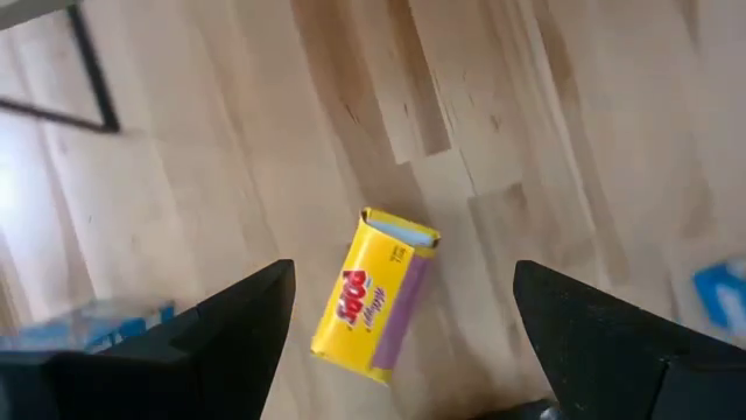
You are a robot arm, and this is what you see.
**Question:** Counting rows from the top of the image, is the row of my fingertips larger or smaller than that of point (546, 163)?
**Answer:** The row number is larger for the fingertips.

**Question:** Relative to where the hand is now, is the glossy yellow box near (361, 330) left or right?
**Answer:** That's left.

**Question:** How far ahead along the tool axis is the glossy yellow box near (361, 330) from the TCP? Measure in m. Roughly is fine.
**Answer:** The glossy yellow box near (361, 330): 0.05 metres.

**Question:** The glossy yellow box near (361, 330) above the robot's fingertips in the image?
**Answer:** No.

